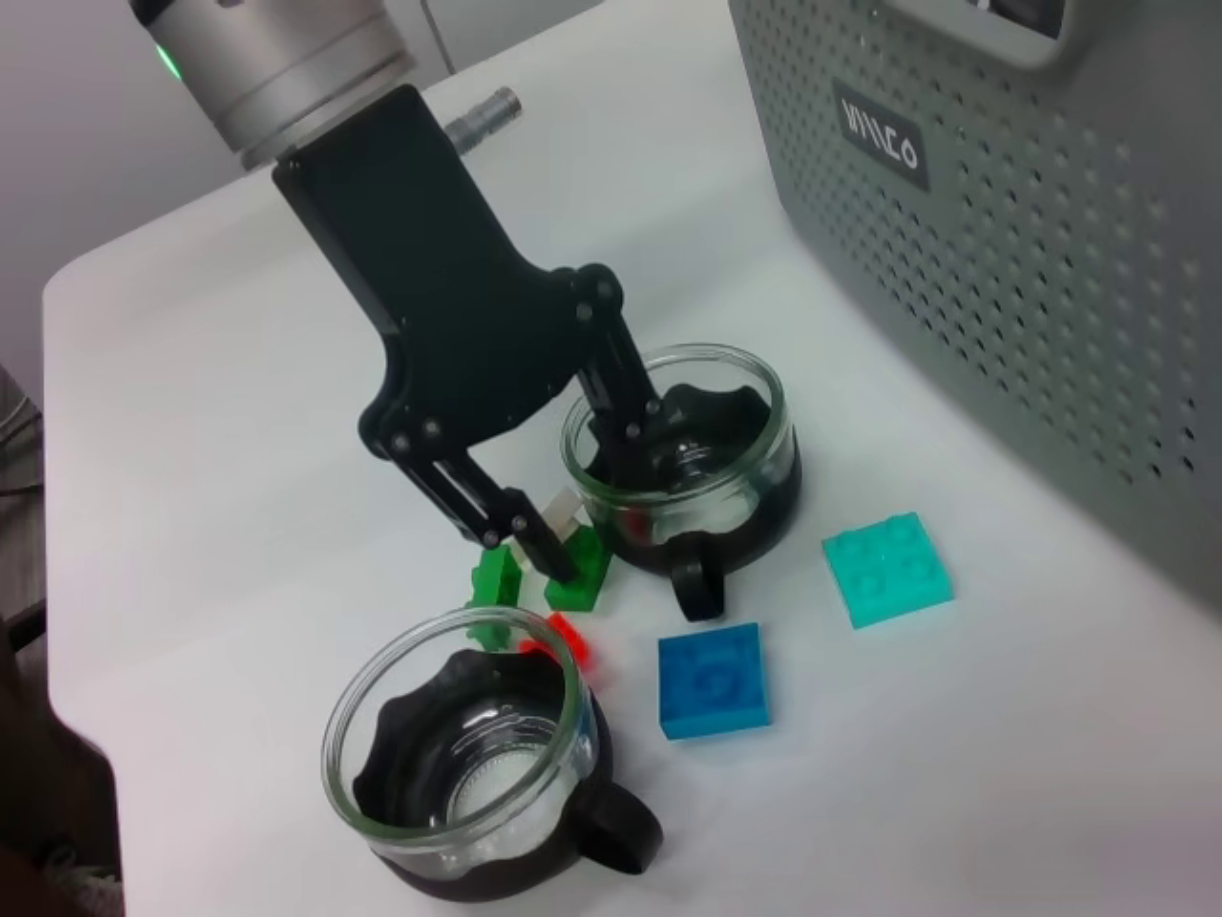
Q1. I need the teal block at <888, 572> at the cup. Do I move it left or right in the picture?
A1. left

Q2. Moving the teal block at <888, 572> toward the cup: up or down, as seen in the picture?
A2. down

Q3. Does the teal block at <888, 572> measure wider than 0.07 m? (yes/no)
A3. no

